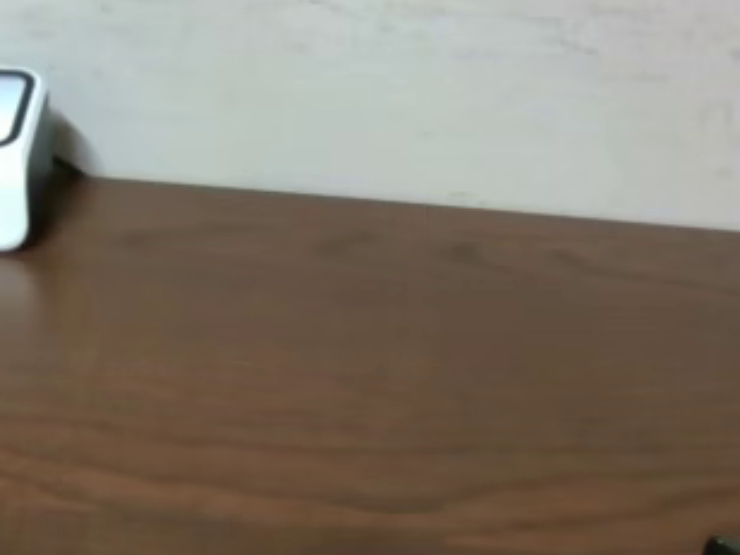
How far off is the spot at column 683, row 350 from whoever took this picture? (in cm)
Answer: 46.5 centimeters
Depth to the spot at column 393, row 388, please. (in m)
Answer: 0.397 meters
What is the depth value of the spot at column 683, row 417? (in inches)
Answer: 16.0 inches
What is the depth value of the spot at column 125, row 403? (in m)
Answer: 0.360 meters
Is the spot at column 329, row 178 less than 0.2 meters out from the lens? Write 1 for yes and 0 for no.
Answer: 0
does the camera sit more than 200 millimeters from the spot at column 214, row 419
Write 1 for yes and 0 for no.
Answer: 1
